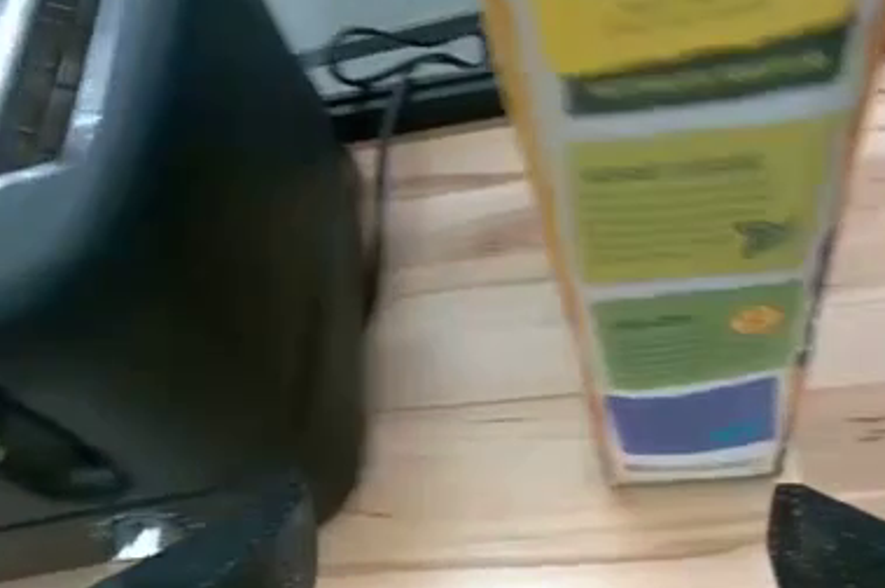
Placing a thin print of this photo face up on a lightbox and looking down, which side would the toaster at <26, 241> appear on: left or right? -> left
To centre the carton at <690, 220> in the frame, would a right or left pan of the camera help? -> right
If the toaster at <26, 241> were slid straight up to the top edge of the photo, would it still be in the right half? -> no
